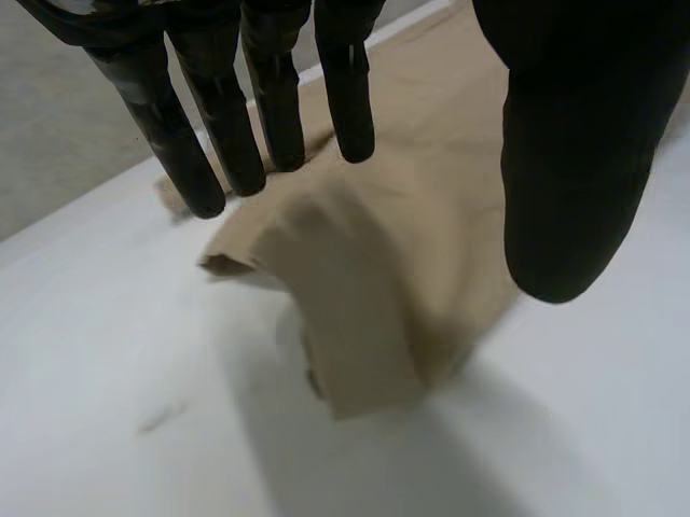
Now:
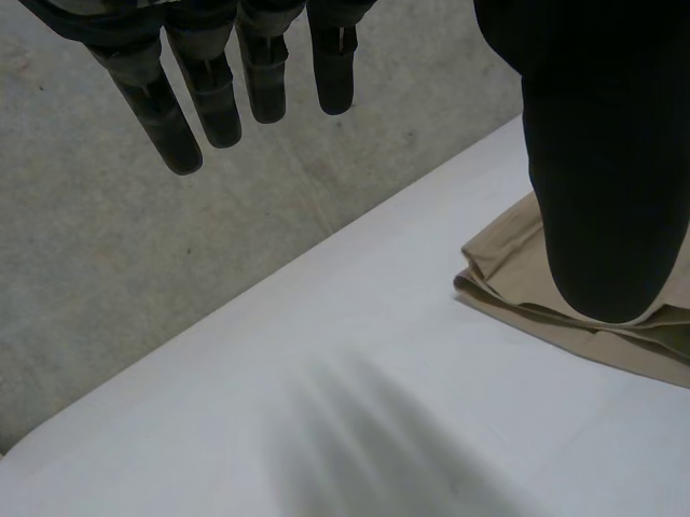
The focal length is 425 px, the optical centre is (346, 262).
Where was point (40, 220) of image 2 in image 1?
out of view
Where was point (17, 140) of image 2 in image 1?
out of view
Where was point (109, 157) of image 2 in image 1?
out of view
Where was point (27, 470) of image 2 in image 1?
out of view
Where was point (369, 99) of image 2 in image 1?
out of view
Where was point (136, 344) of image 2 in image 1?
[86, 175]
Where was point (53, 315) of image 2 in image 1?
out of view
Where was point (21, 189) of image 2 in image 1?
out of view
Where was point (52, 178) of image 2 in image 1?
out of view
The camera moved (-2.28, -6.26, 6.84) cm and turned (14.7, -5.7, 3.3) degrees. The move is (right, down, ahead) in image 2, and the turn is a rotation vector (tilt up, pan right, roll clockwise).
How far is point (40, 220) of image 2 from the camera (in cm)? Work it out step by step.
In image 1: out of view, so can't triangulate
Depth ≈ 56.0 cm
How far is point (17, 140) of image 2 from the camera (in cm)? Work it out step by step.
In image 1: out of view, so can't triangulate
Depth ≈ 53.6 cm
